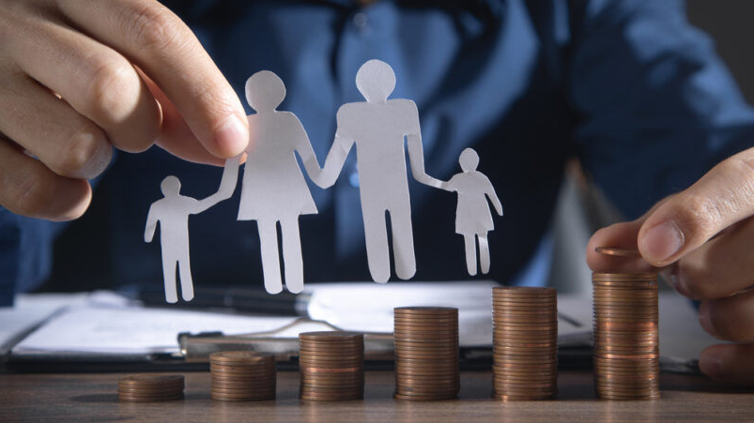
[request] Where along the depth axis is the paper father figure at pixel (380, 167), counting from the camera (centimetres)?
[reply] 30.6
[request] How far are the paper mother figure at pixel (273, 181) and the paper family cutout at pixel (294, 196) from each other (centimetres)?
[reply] 0.8
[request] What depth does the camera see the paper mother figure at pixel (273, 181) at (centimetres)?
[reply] 30.7
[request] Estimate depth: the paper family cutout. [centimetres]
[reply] 30.7
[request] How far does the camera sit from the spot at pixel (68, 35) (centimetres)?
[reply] 29.5
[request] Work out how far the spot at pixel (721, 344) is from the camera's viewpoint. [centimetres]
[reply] 30.4
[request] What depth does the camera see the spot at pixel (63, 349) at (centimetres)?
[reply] 32.5
